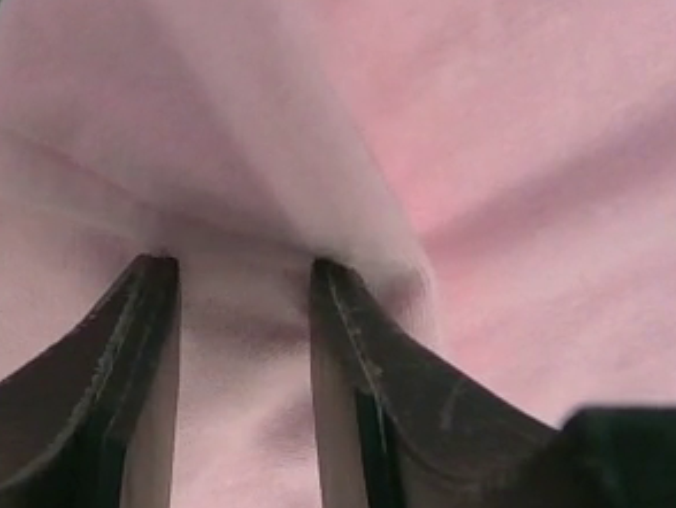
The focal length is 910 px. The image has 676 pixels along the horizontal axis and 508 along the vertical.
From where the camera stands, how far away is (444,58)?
13.9 centimetres

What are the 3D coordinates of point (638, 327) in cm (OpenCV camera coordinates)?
(5.2, 1.2, 16.5)

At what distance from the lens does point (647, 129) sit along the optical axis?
147mm

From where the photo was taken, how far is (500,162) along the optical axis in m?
0.15

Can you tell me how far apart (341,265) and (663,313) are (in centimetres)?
6.3

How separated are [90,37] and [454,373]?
75mm

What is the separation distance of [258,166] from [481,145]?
0.118ft

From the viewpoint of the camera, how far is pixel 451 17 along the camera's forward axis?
136 millimetres

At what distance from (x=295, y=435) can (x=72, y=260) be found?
2.09 inches

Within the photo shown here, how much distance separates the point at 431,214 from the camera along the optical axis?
152mm

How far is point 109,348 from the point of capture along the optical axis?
0.10m

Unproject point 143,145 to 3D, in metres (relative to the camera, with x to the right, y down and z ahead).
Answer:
(-0.031, -0.017, 0.140)

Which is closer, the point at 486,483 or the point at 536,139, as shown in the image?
the point at 486,483

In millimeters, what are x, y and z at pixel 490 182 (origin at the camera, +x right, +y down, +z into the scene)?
(25, -12, 150)

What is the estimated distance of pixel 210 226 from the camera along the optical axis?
148mm

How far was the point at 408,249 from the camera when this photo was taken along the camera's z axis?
15.2 cm

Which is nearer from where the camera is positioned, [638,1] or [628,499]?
[628,499]

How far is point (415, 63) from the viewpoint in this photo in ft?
0.46

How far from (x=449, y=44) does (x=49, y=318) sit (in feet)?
0.27

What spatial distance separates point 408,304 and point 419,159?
0.083 ft
